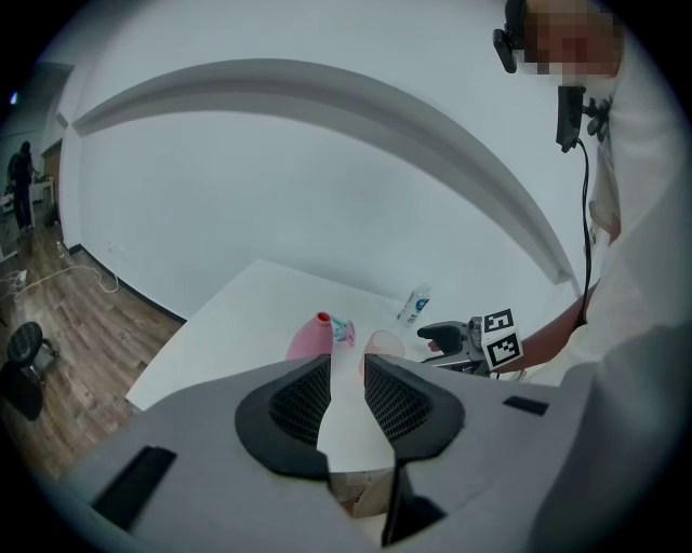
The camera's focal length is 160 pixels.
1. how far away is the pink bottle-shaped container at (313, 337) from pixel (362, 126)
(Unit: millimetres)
714
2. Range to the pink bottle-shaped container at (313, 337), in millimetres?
243
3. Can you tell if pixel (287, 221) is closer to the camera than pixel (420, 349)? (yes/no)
No
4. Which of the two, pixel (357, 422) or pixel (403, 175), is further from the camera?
pixel (403, 175)
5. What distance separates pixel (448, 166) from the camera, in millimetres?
542
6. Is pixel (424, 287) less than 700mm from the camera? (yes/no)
Yes
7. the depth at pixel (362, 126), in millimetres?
486
